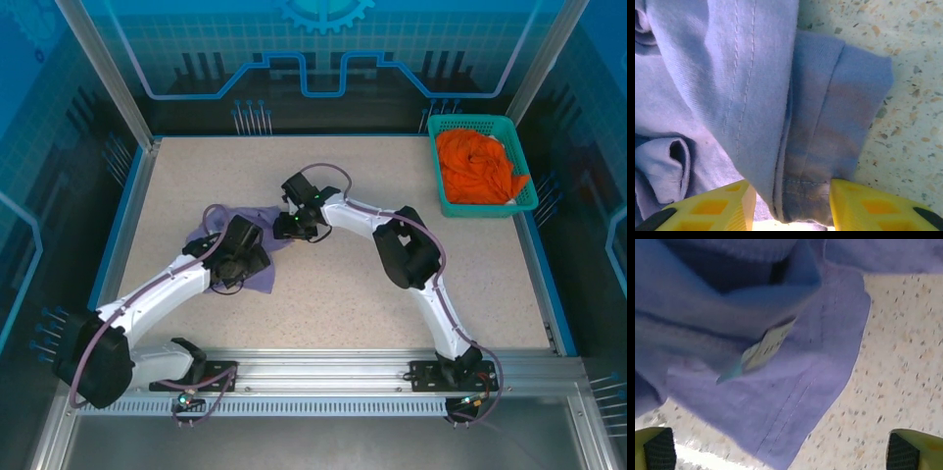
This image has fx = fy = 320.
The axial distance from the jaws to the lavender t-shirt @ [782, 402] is 7.0 cm.
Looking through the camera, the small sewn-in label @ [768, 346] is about 10.2 cm away.
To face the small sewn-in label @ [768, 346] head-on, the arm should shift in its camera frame up.
